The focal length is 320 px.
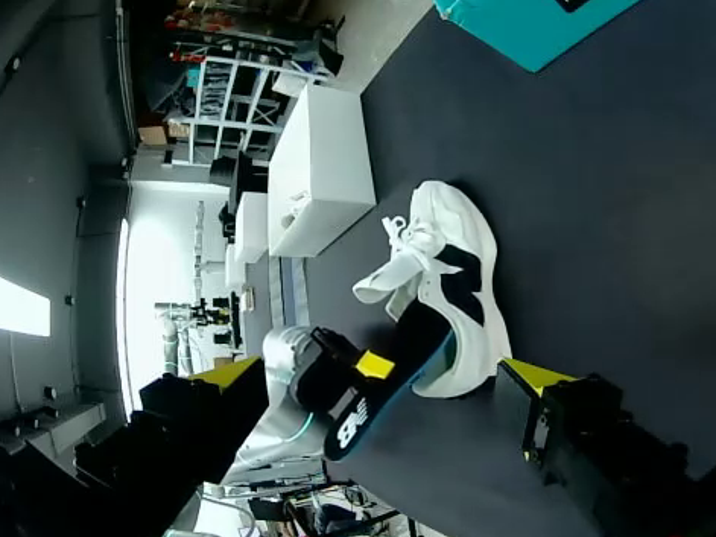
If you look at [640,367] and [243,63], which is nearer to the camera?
[640,367]

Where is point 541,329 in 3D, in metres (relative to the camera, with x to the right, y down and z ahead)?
(0.206, 0.072, 0.314)

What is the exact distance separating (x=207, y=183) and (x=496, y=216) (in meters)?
5.12

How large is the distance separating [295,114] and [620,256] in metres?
0.75

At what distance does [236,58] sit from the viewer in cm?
263.0

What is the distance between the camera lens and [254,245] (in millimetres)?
1626

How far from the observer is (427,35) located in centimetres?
47.1

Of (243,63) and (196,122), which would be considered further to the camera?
(196,122)

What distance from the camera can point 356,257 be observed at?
2.351ft

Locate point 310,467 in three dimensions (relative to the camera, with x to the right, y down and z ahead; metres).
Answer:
(-0.357, 1.419, 1.941)

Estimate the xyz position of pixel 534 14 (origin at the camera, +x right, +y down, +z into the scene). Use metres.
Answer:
(0.173, -0.253, 0.206)

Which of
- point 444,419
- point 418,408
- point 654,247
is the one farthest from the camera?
point 418,408

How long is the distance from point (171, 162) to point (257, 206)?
156.43 inches

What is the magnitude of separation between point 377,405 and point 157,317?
164.4cm

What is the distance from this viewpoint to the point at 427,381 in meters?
0.35

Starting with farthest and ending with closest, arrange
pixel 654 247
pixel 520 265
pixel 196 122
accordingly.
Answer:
pixel 196 122 > pixel 520 265 > pixel 654 247

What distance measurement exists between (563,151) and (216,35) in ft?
11.23

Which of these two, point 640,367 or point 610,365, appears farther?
point 610,365

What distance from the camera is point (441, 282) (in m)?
0.35

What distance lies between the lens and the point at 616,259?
0.23 meters

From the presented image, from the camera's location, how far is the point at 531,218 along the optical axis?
0.33m

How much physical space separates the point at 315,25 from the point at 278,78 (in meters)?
0.91

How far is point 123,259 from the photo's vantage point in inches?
154.18
